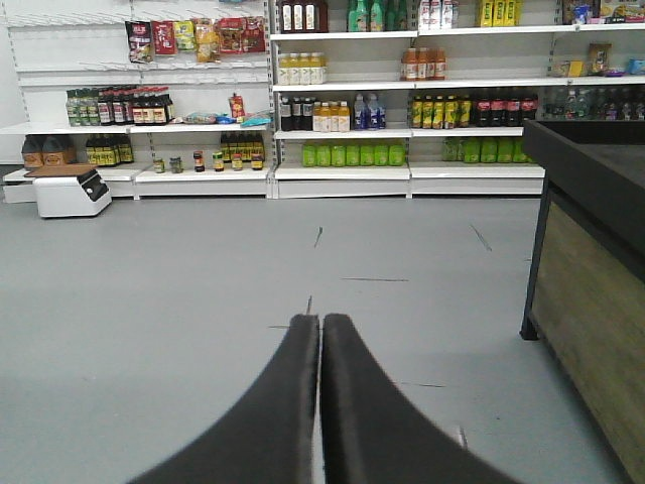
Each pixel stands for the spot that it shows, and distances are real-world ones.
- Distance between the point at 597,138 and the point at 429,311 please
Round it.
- 83cm.
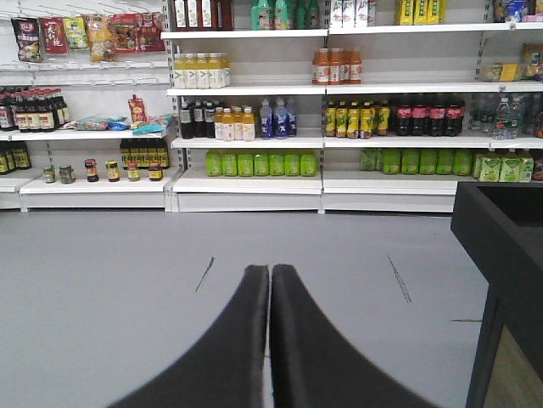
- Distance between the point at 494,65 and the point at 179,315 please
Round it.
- 204cm.
